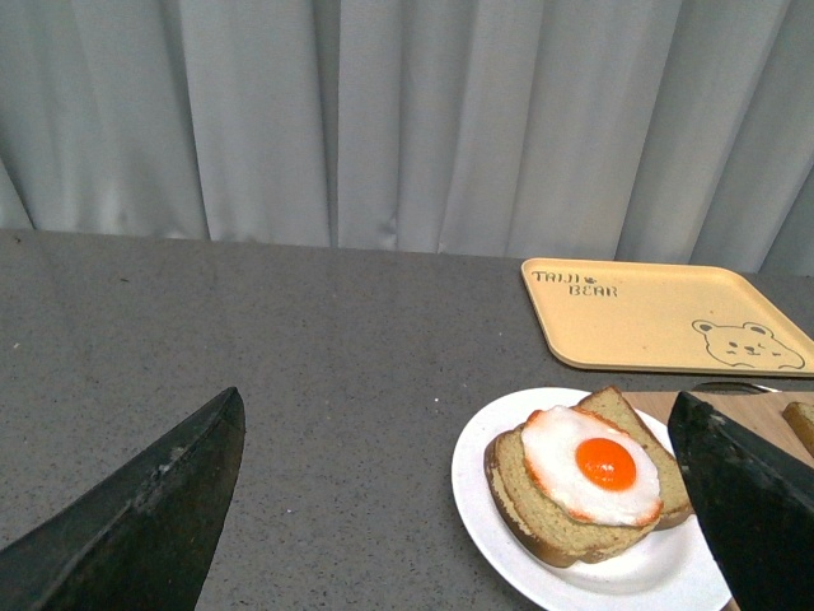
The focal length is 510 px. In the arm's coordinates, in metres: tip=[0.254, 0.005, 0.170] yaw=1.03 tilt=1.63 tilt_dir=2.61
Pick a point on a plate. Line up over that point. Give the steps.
Plate: at (508, 553)
Where the gripper would land: below the picture
Gap right in the picture ~ 0.063 m
Gap up in the picture ~ 0.142 m
Picture right, in the arm's axes = (cos(yaw), sin(yaw)) = (cos(1.03), sin(1.03)) = (0.515, 0.857)
Picture up, in the arm's axes = (-sin(yaw), cos(yaw)) = (-0.857, 0.515)
Move = gap right * picture right + gap up * picture up = 0.063 * (0.515, 0.857) + 0.142 * (-0.857, 0.515) = (-0.089, 0.127) m
Goal = tip + move = (0.254, 0.005) + (-0.089, 0.127) = (0.165, 0.132) m
Length of the move = sqrt((-0.089)**2 + 0.127**2) = 0.155 m
Lined up to begin with (within 0.02 m)? 0.155 >= 0.02, so no
